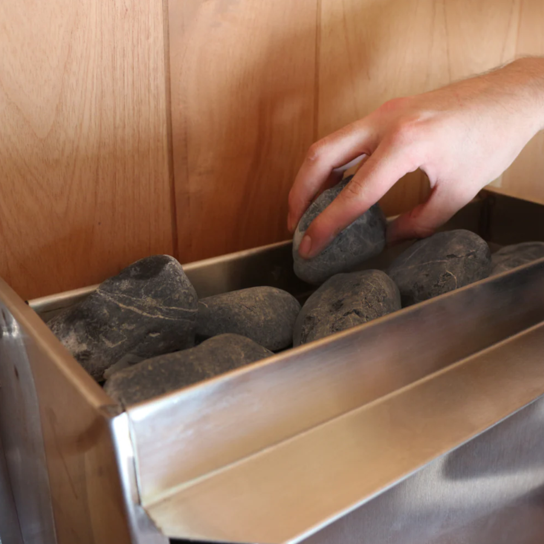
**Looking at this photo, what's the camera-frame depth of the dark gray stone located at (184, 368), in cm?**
49.3 cm

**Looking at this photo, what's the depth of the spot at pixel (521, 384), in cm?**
54.8 cm

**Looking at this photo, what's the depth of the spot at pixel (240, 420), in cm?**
47.2 cm

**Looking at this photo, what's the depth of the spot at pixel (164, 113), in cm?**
65.8 cm

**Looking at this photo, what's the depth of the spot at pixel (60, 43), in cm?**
59.7 cm

